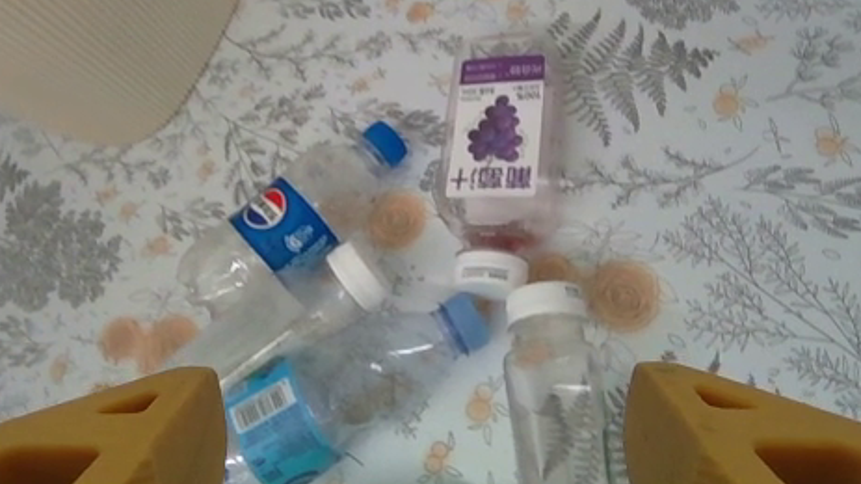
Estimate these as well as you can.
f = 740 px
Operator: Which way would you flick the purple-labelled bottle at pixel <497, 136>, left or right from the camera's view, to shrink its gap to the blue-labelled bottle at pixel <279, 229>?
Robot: Left.
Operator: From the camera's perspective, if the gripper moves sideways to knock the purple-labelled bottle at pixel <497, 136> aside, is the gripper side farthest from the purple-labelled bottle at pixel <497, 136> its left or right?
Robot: Left.
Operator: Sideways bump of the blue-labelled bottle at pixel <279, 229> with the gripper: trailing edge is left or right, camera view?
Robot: Right.
